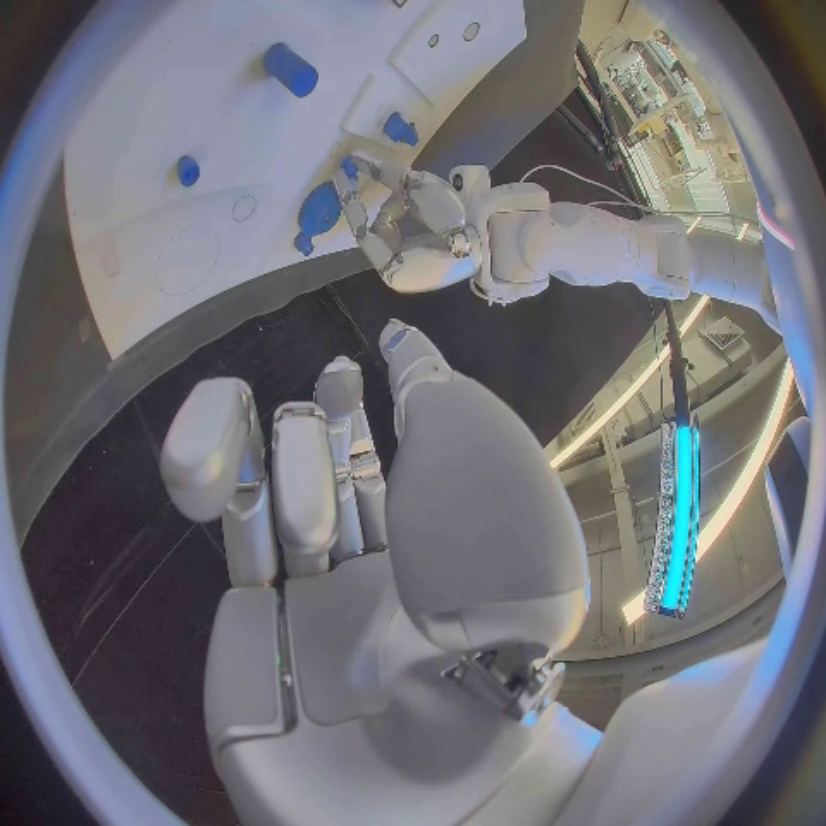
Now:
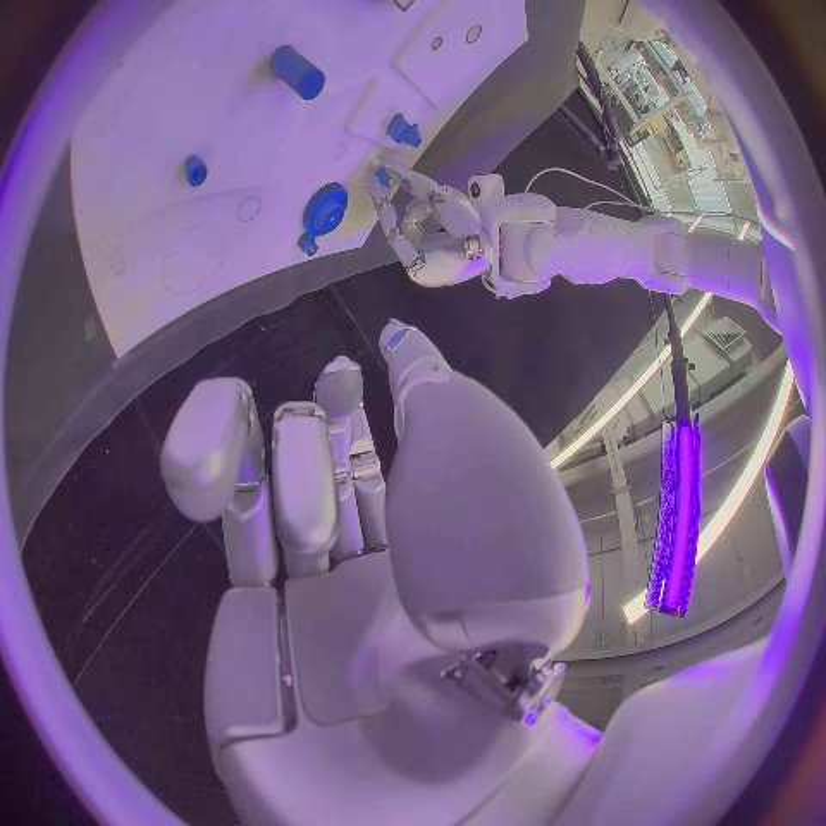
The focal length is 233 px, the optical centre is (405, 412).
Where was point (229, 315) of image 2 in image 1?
[225, 316]
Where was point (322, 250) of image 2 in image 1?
[319, 250]
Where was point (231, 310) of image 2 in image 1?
[227, 311]
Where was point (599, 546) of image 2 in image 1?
[598, 546]
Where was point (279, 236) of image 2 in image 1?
[275, 236]
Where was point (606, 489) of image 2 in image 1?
[605, 489]
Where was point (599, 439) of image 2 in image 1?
[598, 439]
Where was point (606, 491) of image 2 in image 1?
[605, 491]
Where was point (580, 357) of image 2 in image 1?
[579, 357]
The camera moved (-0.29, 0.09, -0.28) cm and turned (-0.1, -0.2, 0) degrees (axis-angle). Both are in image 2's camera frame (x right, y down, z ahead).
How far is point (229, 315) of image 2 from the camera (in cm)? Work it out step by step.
In image 1: (225, 316)
Lens distortion: too large to triangulate
Depth by eye ~ 24.4 cm
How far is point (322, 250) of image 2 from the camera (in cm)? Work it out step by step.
In image 1: (319, 250)
Lens distortion: too large to triangulate
Depth by eye ~ 31.4 cm
